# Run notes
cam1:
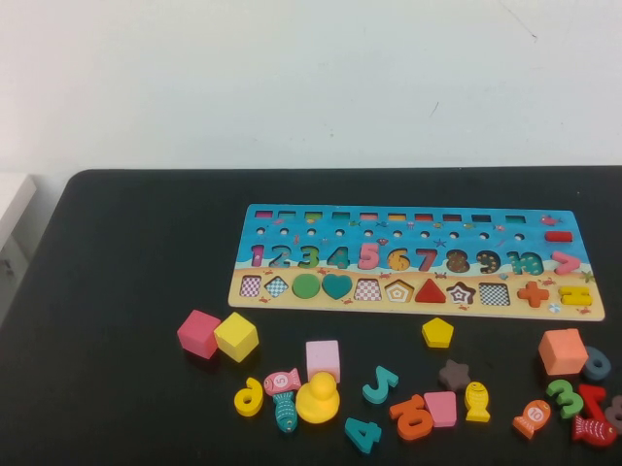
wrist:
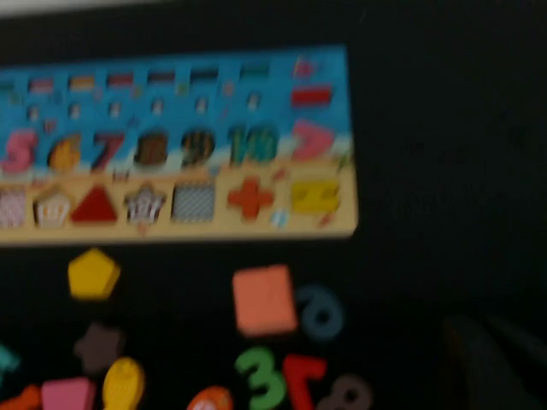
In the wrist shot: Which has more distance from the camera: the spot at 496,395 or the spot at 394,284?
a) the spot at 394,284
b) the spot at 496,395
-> a)
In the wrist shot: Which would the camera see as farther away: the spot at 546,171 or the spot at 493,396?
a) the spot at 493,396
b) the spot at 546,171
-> b)
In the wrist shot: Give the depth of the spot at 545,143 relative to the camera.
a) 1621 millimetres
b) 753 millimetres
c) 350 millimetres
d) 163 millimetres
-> c)
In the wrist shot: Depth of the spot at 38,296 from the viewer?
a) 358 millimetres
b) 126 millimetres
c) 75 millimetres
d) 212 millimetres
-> a)
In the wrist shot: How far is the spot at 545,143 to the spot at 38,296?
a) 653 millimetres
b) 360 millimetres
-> b)
